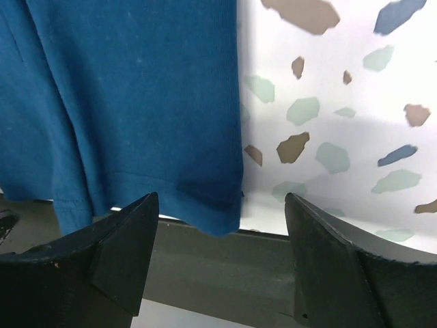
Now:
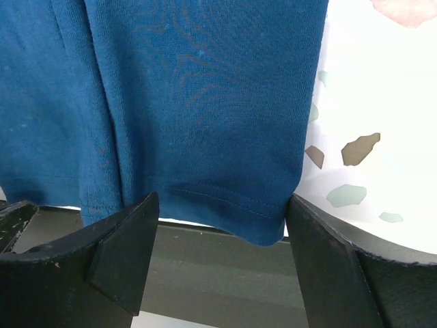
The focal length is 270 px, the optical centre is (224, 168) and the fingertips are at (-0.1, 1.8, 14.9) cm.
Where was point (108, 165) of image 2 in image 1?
[71, 163]
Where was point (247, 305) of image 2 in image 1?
[218, 293]
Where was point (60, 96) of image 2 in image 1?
[32, 102]
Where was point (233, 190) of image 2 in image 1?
[186, 184]
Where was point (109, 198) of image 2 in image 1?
[76, 193]
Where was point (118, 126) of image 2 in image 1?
[77, 128]
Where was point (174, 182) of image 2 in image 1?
[136, 177]
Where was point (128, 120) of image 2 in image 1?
[85, 123]
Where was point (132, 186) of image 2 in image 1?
[96, 182]
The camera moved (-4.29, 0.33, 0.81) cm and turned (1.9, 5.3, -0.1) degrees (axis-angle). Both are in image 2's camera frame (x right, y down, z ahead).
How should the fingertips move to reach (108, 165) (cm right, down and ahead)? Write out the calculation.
In image 1: (71, 163)
Lens distortion: small
With the camera's turn undone = (71, 163) rotated by (-1.9, -5.3, 0.1) degrees = (36, 172)
Disparity in x = 36 − 108 = -72 px
Pixels from centre = 36 − 224 = -188 px
Depth = (focal length × move right − pixels from centre × move ahead) ÷ disparity = (270 × (-4.29) − (-188) × 0.81) ÷ (-72) = (-1158.3 − (-152.28)) ÷ (-72) = -1006.02 ÷ (-72) = 14.0 cm
Right of the camera = (x − centre x) × depth ÷ focal length = (108 − 224) × 14.0 ÷ 270 = -6.0 cm
Down from the camera = (y − centre y) × depth ÷ focal length = (165 − 168) × 14.0 ÷ 270 = -0.2 cm
From the fingertips = (right, down, depth) − fingertips = (-6.0, -0.2, 14.0) − (-0.1, 1.8, 14.9) = (-5.9, -2.0, -0.9) cm
If I closed now, would that point be between the fingertips? no
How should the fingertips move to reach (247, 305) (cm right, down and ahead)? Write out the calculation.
In image 1: (218, 293)
Lens distortion: small
With the camera's turn undone = (218, 293) rotated by (-1.9, -5.3, 0.1) degrees = (192, 305)
Disparity in x = 192 − 247 = -55 px
Pixels from centre = 192 − 224 = -32 px
Depth = (focal length × move right − pixels from centre × move ahead) ÷ disparity = (270 × (-4.29) − (-32) × 0.81) ÷ (-55) = (-1158.3 − (-25.92)) ÷ (-55) = -1132.38 ÷ (-55) = 20.6 cm
Right of the camera ≈ 1.8 cm
Down from the camera ≈ 10.7 cm
From the fingertips = (right, down, depth) − fingertips = (1.8, 10.7, 20.6) − (-0.1, 1.8, 14.9) = (1.9, 8.9, 5.7) cm
If I closed now, would that point be between the fingertips? no
